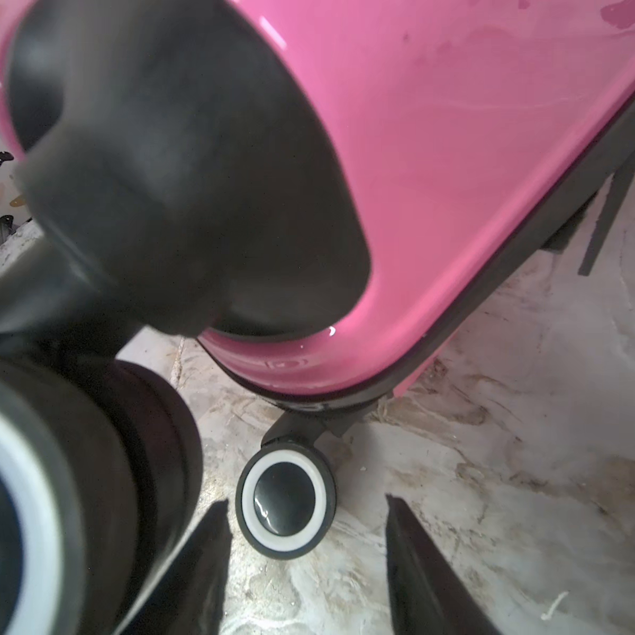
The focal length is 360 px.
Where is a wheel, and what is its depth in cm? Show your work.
Pixel: (288, 483)
Opposite edges: (235, 500), (336, 500)
Apparent span = 336 - 235 = 101 px
Real span ≈ 5.2 cm
Depth = focal length × real span / apparent span = 360 × 5.2 / 101 = 18.5 cm
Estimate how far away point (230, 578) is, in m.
0.229
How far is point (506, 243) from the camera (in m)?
0.092
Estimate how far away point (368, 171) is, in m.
0.073
